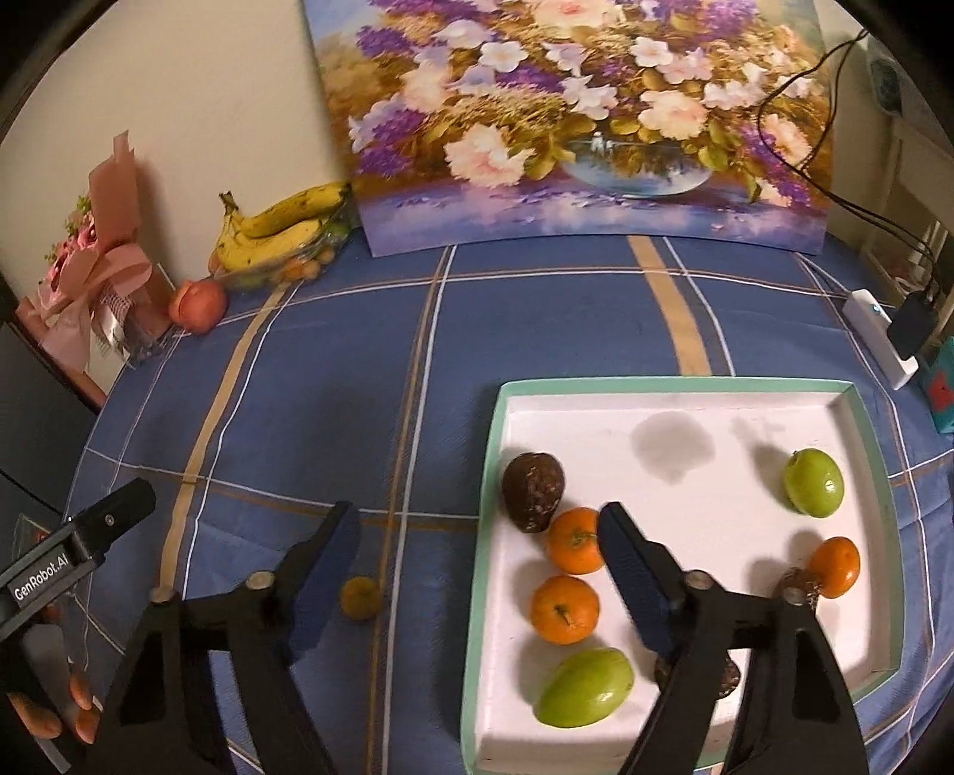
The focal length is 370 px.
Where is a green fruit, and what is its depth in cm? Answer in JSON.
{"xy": [591, 682], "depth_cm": 12.4}
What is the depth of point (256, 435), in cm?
28.1
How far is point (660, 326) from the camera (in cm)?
25.9
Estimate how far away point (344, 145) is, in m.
0.298
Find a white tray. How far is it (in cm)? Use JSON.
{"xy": [693, 453], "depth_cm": 20.5}
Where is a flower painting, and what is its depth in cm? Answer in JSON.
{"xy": [482, 119], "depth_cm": 27.4}
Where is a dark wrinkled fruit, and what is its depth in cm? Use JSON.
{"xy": [535, 480], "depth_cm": 18.8}
